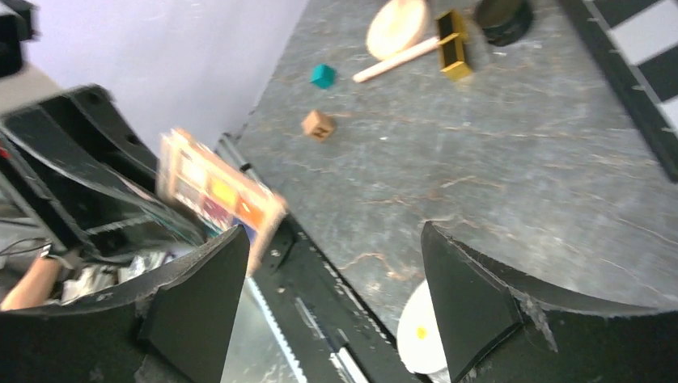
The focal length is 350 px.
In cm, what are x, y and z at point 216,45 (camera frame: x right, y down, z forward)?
(-24.6, -29.3, 69.8)

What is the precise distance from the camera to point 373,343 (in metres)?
0.354

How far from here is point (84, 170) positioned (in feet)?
0.634

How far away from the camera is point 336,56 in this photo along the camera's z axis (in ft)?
1.781

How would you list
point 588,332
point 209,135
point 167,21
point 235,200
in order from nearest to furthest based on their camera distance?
point 588,332 < point 235,200 < point 167,21 < point 209,135

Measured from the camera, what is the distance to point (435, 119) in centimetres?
37.5

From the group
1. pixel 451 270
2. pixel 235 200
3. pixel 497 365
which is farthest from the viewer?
pixel 235 200

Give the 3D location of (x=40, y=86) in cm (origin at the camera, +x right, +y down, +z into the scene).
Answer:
(-18.2, -6.5, 21.2)

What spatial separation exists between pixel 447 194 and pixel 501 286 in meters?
0.268

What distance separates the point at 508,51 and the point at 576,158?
0.130 metres

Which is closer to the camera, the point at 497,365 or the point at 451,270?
the point at 497,365

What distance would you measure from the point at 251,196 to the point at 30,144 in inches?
4.88

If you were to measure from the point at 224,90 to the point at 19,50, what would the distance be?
56.8cm

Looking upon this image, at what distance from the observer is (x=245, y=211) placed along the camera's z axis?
179 mm

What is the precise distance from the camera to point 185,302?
87mm

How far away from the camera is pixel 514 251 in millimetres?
282

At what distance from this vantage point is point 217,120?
77.1 cm

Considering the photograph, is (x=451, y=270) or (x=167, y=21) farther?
(x=167, y=21)

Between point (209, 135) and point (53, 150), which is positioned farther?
point (209, 135)

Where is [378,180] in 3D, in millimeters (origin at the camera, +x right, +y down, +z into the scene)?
(46, -13, 410)

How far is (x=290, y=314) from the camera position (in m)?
0.452

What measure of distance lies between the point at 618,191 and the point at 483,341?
0.227 m

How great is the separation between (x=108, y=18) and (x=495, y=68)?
628 millimetres
